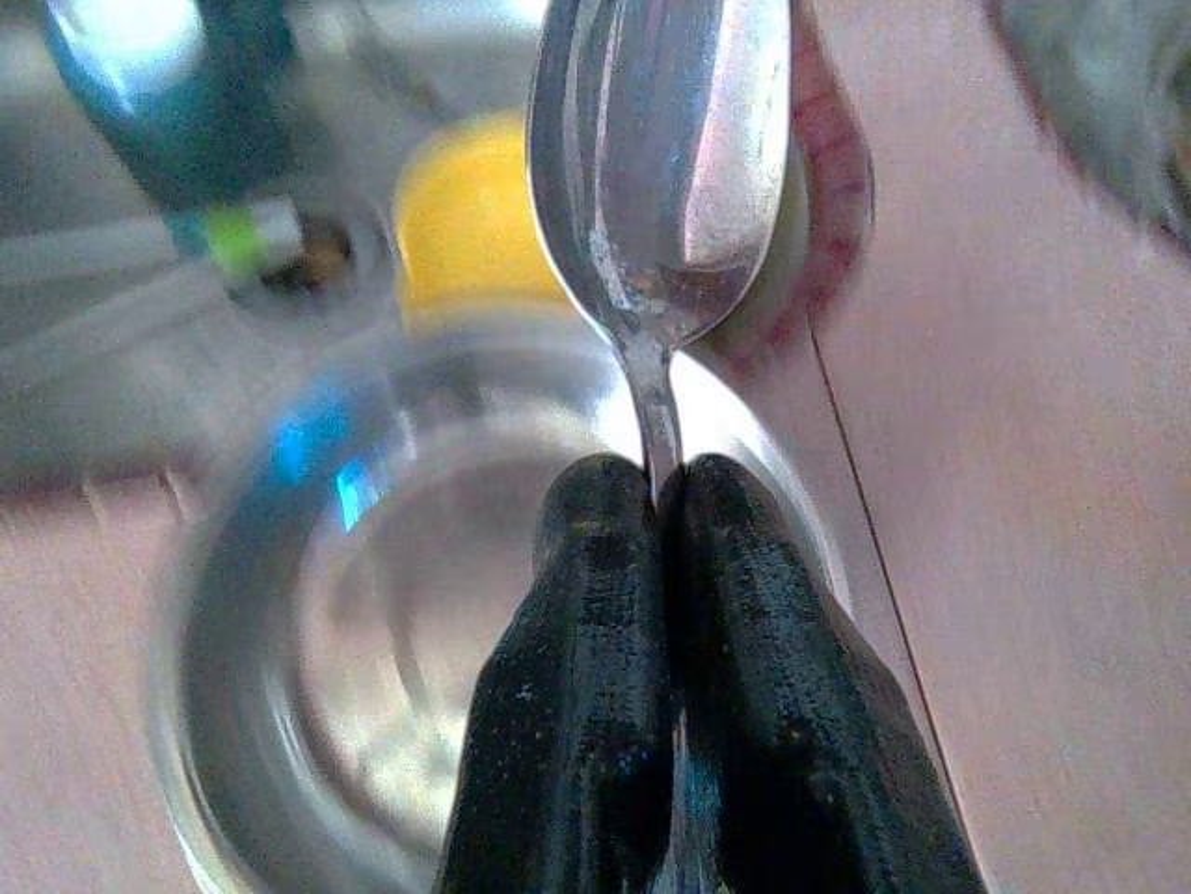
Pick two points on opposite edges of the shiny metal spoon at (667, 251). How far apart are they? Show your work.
Physical size: about 3.4 cm
Edge pixels: (548, 251), (765, 251)
Size in the image = 765 - 548 = 217 px
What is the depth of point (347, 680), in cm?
17.9
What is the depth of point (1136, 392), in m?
0.226
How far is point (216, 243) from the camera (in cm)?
36.5
